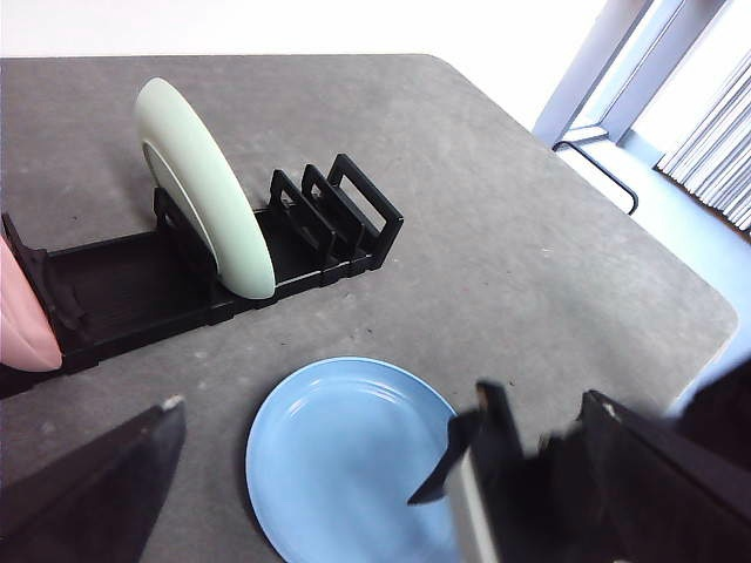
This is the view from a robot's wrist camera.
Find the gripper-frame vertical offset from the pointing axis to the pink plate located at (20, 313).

It's 3.4 in down.

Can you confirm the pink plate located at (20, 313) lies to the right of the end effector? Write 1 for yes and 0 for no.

0

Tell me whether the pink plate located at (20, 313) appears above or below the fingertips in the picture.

In the picture, the pink plate located at (20, 313) is above the fingertips.

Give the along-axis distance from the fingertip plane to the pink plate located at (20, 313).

Roughly 9.9 in ahead of the tips.

